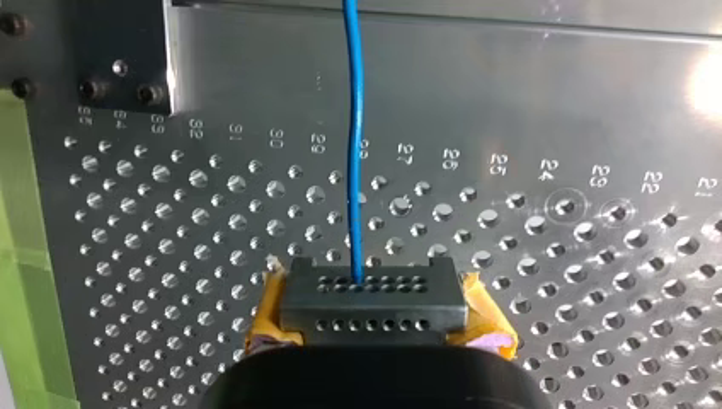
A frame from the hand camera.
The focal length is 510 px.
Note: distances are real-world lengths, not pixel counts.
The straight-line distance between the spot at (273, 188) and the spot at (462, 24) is 4 inches.
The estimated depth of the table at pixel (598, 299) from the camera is 9 inches.
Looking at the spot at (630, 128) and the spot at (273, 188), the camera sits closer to the spot at (630, 128).
